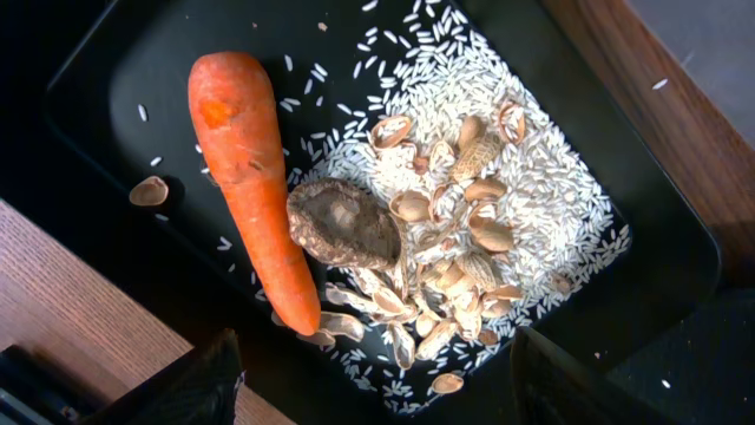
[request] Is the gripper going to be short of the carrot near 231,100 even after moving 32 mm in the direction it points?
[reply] Yes.
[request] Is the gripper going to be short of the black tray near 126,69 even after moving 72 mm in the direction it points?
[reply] Yes.
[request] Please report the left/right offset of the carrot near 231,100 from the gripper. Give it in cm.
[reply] Looks like 5.3 cm left.
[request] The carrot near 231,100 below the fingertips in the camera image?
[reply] No.
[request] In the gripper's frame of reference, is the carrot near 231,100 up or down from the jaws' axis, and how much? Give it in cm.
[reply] The TCP, moving up or down in the end effector's frame to center on the carrot near 231,100, needs to go 4.7 cm up.
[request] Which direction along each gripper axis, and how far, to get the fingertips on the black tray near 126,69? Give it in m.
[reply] Move the gripper 0.109 m left, 0.056 m up and 0.105 m forward.
